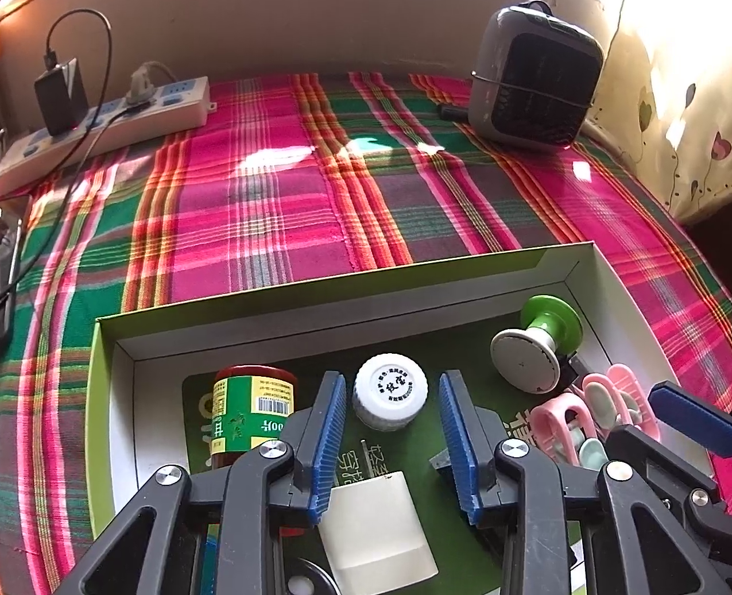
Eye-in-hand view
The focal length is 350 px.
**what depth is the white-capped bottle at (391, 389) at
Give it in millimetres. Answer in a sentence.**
Looking through the camera, the white-capped bottle at (391, 389) is about 125 millimetres away.

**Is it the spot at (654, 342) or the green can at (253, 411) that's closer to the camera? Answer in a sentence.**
Checking the spot at (654, 342) against the green can at (253, 411), the one with less depth is the green can at (253, 411).

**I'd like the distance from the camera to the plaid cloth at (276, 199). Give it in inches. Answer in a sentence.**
From the lens, the plaid cloth at (276, 199) is about 8.2 inches away.

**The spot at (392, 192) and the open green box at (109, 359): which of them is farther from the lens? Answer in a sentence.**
Between the open green box at (109, 359) and the spot at (392, 192), the one that lies farther from the camera is the spot at (392, 192).

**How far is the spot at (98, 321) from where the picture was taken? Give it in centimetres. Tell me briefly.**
The spot at (98, 321) sits 10.9 centimetres from the camera.

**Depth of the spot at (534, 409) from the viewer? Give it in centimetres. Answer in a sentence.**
The spot at (534, 409) has a depth from the camera of 13.1 centimetres.

